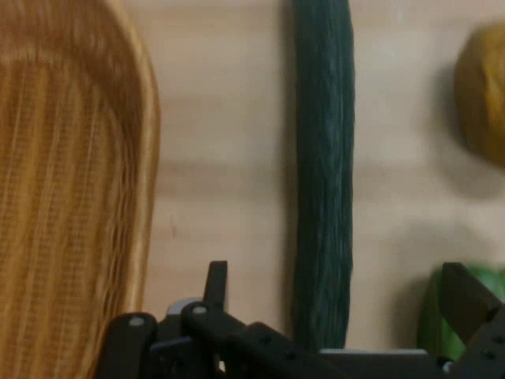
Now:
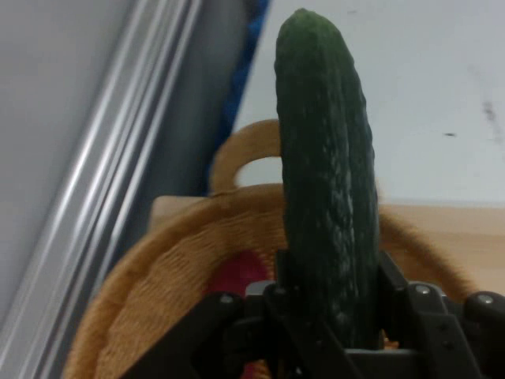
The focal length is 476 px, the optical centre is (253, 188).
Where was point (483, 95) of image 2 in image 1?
out of view
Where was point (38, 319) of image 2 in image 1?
out of view
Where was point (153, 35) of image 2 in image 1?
out of view
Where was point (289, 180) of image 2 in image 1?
moved
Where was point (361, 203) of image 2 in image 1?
moved
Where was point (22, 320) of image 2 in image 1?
out of view
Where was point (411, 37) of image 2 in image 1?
out of view
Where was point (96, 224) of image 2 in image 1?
out of view
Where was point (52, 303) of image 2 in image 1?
out of view
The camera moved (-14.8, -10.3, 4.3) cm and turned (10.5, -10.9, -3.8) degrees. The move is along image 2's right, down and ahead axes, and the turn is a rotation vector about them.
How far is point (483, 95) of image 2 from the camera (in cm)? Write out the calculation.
In image 1: out of view, so can't triangulate
Estimated depth ≈ 40.8 cm
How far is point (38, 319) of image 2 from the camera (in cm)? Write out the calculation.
In image 1: out of view, so can't triangulate
Estimated depth ≈ 39.4 cm
